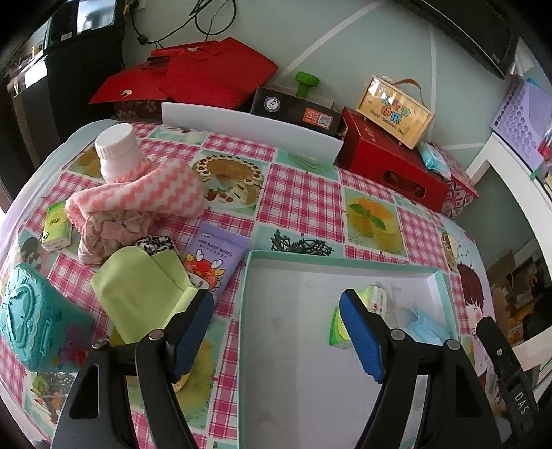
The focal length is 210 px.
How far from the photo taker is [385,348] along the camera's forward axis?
65 mm

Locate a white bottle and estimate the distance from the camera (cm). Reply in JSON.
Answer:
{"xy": [117, 152], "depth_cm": 16.0}

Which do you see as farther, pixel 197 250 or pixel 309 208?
pixel 309 208

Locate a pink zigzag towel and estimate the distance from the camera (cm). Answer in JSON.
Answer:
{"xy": [148, 193], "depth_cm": 17.3}

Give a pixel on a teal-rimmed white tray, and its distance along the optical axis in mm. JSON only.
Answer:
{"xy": [345, 264], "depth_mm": 223}

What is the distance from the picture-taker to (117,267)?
14.4cm

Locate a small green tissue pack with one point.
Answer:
(57,226)

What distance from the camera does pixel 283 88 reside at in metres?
0.541

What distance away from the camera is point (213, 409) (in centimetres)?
13.3

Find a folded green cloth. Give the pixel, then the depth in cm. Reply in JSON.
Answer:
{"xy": [138, 294], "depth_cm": 15.0}

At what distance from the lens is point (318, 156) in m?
0.400

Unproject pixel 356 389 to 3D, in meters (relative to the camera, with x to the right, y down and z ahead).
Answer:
(0.083, 0.154, 0.163)

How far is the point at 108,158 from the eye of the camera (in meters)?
0.158

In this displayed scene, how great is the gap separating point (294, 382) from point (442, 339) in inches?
7.93

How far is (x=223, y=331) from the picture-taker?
177mm

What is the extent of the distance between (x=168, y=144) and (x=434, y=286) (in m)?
0.488

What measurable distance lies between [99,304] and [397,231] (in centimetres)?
42.4

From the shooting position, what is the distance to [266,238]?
0.247 m

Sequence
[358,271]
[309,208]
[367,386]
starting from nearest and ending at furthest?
[367,386], [358,271], [309,208]

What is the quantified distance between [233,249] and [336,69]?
614mm

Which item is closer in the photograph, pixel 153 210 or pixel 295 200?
pixel 153 210

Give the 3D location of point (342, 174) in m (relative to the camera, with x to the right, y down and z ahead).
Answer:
(0.120, -0.113, 0.354)

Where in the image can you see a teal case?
[31,318]
